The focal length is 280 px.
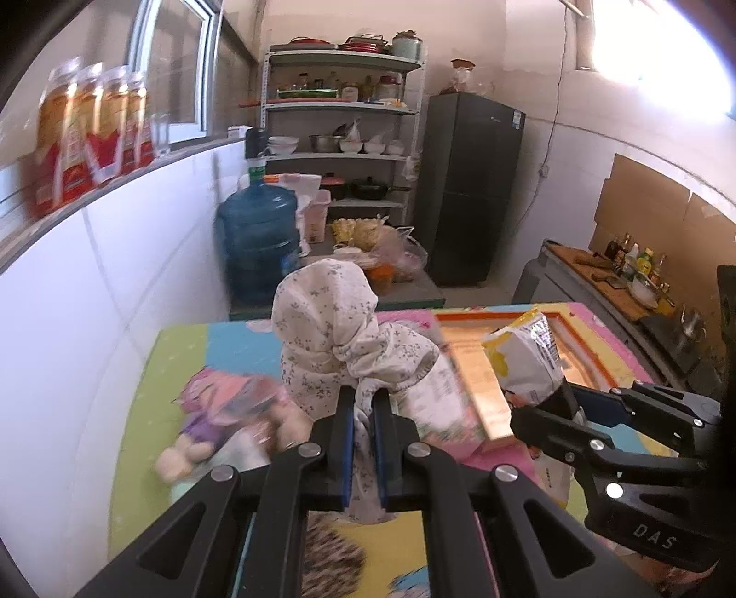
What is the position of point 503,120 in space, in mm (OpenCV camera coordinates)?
(911, -1326, 1344)

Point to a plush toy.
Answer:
(201,440)

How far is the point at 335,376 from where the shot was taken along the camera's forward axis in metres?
0.11

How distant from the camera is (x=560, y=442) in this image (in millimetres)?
93

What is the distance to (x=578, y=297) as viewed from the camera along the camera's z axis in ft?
3.19

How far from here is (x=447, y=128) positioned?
4.850 feet

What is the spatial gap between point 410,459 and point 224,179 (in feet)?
3.49

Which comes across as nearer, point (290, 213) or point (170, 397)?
point (170, 397)

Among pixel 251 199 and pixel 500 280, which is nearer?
pixel 251 199

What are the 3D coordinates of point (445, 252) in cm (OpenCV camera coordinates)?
(58.7, -50.9, 198.5)

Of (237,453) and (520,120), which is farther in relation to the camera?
(520,120)

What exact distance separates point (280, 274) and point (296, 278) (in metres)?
0.86

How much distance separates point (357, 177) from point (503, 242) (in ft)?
4.28

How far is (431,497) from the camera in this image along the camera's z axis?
2.34 inches

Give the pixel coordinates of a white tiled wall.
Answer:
(91,299)

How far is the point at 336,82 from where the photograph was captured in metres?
1.45

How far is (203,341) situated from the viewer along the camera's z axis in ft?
1.29

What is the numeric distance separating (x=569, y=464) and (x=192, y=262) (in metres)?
0.74

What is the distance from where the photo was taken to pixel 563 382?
0.381 feet
